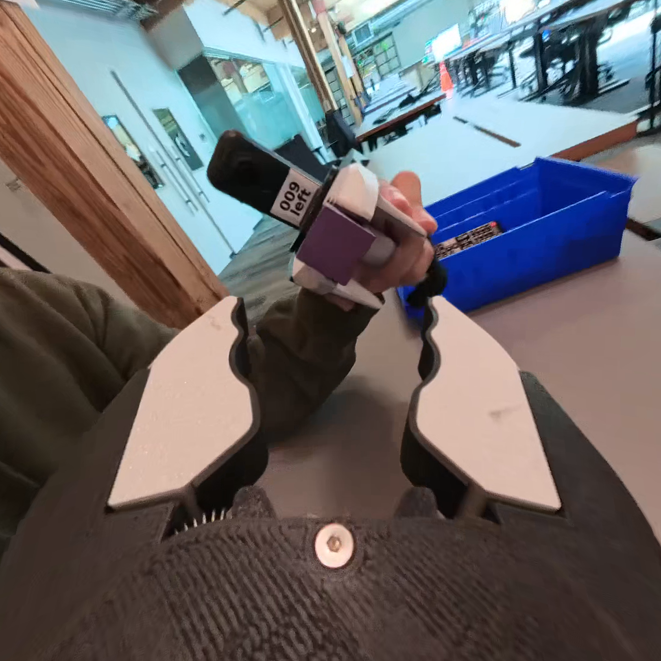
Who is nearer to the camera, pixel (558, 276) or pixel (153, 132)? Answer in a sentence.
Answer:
The nearer one is pixel (558, 276).
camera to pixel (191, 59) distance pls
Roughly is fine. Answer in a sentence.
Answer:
It's 14 ft away.
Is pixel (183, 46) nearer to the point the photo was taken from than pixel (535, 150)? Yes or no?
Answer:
No
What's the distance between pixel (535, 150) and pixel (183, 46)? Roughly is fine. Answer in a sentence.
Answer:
The distance is about 18 ft.
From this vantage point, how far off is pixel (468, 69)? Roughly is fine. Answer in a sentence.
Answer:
The depth is 15 ft.
